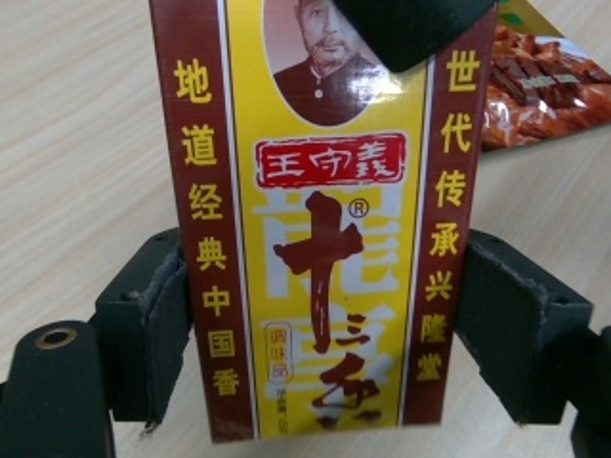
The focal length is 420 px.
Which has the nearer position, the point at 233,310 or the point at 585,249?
the point at 233,310

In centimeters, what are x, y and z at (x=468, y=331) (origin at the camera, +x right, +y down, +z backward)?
(3.2, 2.0, -8.2)

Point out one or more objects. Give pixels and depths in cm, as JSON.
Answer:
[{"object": "snack packet", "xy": [547, 86], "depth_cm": 24.3}]

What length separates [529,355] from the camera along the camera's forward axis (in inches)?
2.69

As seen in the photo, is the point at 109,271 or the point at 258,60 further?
the point at 109,271

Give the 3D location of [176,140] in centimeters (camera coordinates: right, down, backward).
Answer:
(-2.1, -1.4, -6.6)

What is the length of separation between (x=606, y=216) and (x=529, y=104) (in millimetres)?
73

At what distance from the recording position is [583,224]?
0.207m

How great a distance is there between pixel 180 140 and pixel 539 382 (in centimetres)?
7.0

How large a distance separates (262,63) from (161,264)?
1.51 inches

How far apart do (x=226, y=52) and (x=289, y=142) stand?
17mm

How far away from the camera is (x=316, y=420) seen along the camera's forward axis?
9.3 centimetres

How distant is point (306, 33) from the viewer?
61 millimetres

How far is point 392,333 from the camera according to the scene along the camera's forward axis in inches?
3.31

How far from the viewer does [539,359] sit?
0.067m

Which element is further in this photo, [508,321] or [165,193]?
[165,193]

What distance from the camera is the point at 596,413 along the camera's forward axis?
65 mm

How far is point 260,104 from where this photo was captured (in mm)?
65
